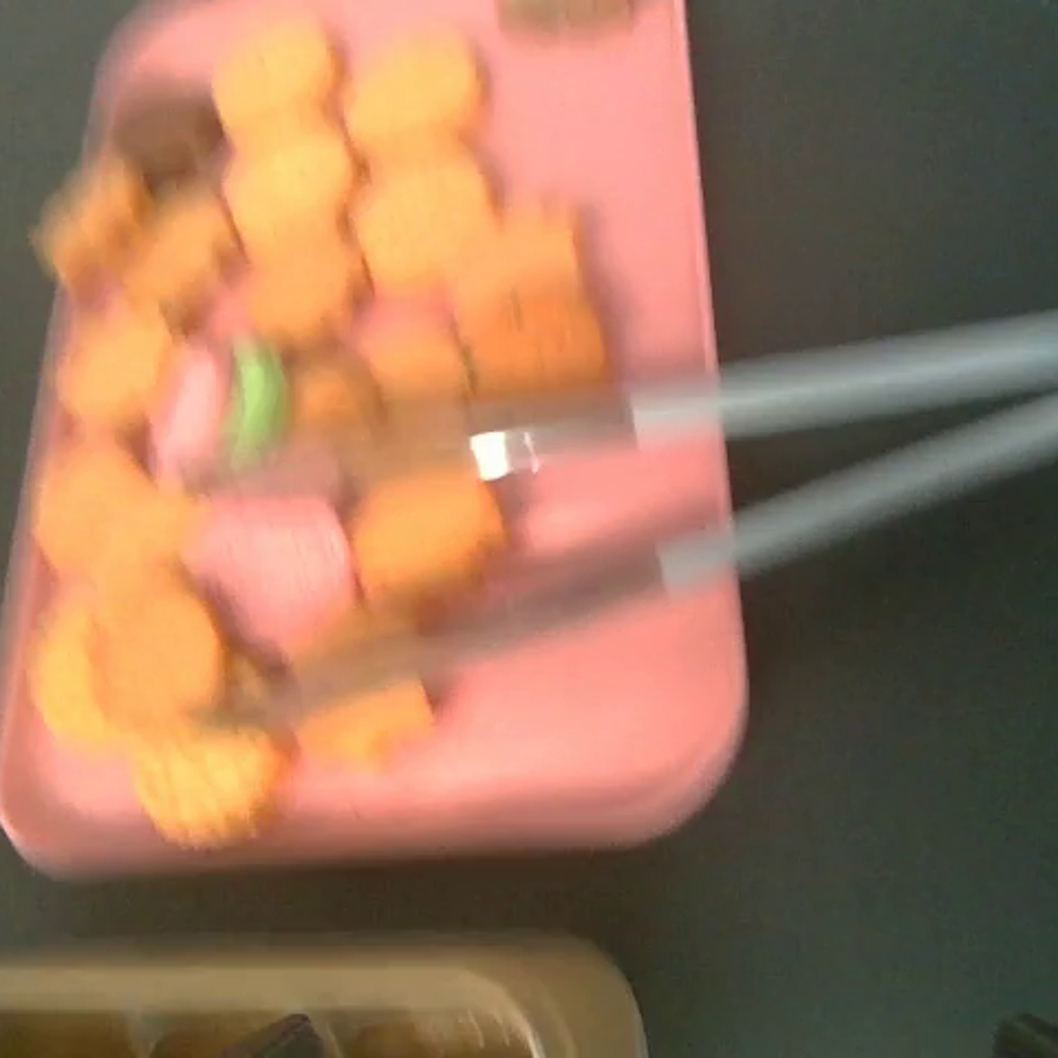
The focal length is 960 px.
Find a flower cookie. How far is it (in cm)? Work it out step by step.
Location: (415, 93)
Opposite edges: (345, 117), (482, 75)
Apparent size = sqrt((482 - 345)^2 + (117 - 75)^2) = 143 px
True size: about 4.8 cm
Depth = focal length * true size / apparent size = 960 * 4.8 / 143 = 32.2 cm
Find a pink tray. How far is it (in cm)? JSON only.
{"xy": [578, 754], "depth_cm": 23.3}
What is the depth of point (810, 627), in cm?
22.9
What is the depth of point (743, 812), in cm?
22.0
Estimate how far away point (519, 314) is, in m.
0.258
